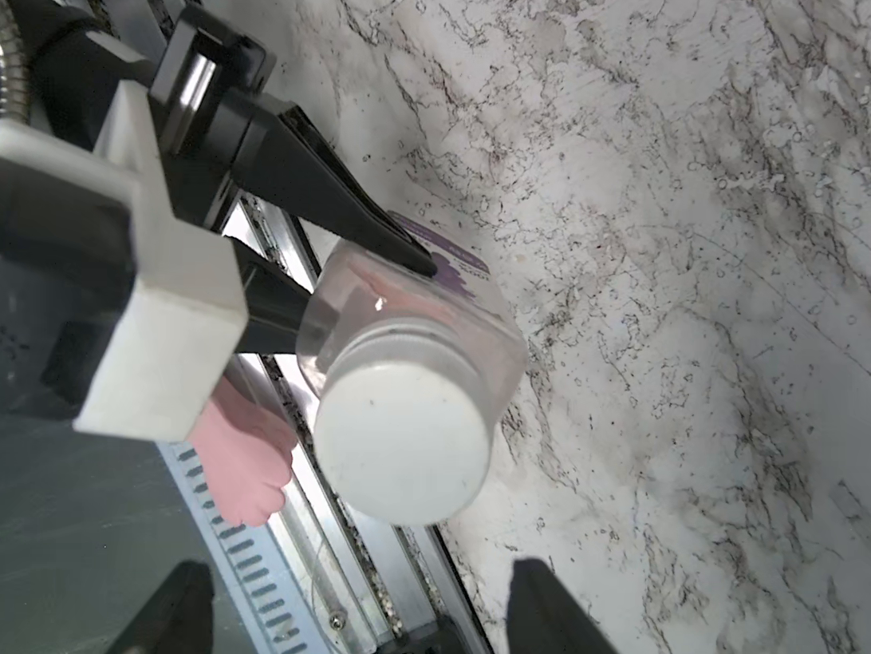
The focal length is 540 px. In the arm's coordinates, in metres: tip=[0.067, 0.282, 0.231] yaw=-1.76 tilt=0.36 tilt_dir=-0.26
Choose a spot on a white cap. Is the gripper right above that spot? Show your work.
White cap: at (400, 428)
Going straight down, the gripper lands at: (367, 503)
Offset right in the image ≈ 0.007 m
Offset up in the image ≈ 0.019 m
Image right, in the arm's axes = (cos(yaw), sin(yaw)) = (cos(-1.76), sin(-1.76)) = (-0.188, -0.982)
Image up, in the arm's axes = (-sin(yaw), cos(yaw)) = (0.982, -0.188)
Move = offset right × image right + offset up × image up = 0.007 × (-0.188, -0.982) + 0.019 × (0.982, -0.188) = (0.017, -0.010) m
Goal = tip + move = (0.067, 0.282) + (0.017, -0.010) = (0.084, 0.272) m
Distance to move = √(0.017² + (-0.010)²) = 0.01972 m
Lined up (within 0.02 m)? 0.01972 < 0.02, so yes
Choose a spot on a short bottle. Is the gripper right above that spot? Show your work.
Short bottle: at (411, 348)
Going straight down, the gripper lands at: (367, 503)
Offset right in the image ≈ 0.010 m
Offset up in the image ≈ 0.035 m
Image right, in the arm's axes = (cos(yaw), sin(yaw)) = (cos(-1.76), sin(-1.76)) = (-0.188, -0.982)
Image up, in the arm's axes = (-sin(yaw), cos(yaw)) = (0.982, -0.188)
Move = offset right × image right + offset up × image up = 0.010 × (-0.188, -0.982) + 0.035 × (0.982, -0.188) = (0.032, -0.016) m
Goal = tip + move = (0.067, 0.282) + (0.032, -0.016) = (0.099, 0.266) m
Distance to move = √(0.032² + (-0.016)²) = 0.036 m
Lined up (within 0.02 m)? 0.036 ≥ 0.02, so no
